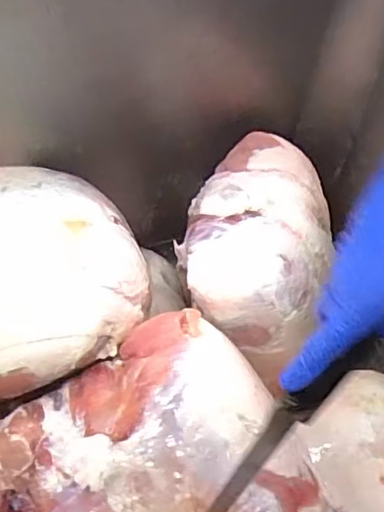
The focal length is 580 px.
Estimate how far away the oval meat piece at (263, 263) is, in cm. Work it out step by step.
Opposite edges: (273, 133), (275, 396)
True size ≈ 30.3 cm
Size in pixels = √((275 - 273)² + (396 - 133)²) = 263 px
Distance from the camera = focal length × true size / size in pixels = 580 × 30.3 / 263 = 66.8 cm
